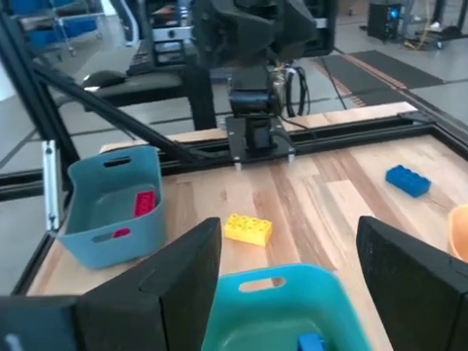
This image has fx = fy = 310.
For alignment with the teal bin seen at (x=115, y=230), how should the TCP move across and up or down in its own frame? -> left: 7.6 inches and down: 5.7 inches
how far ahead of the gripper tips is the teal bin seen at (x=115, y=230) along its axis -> roughly 9.8 inches
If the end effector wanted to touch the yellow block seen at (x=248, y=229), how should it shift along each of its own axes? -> left: 1.1 inches, down: 6.7 inches and forward: 11.7 inches
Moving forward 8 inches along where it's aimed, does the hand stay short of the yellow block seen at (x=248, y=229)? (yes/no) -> yes
